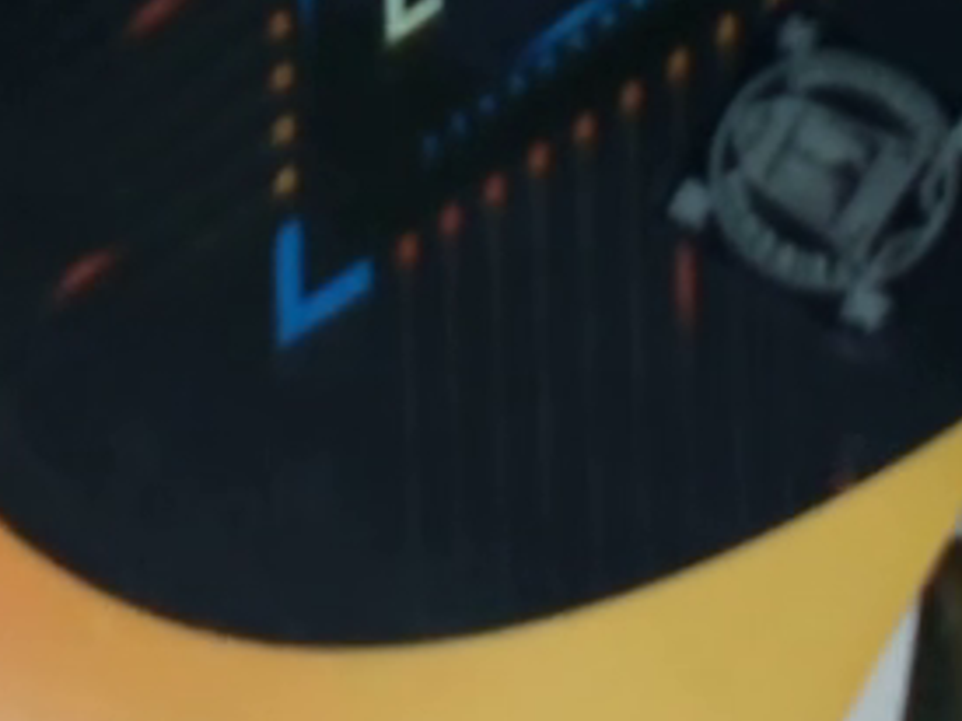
Question: To blur out the part of the cover located at (162, 36) for privacy, which half of the image can stay sharp, left or right?
Answer: right

Question: Does a rightward nudge carry the cover located at (162, 36) toward the centre or away from the centre of the image?
Answer: toward the centre

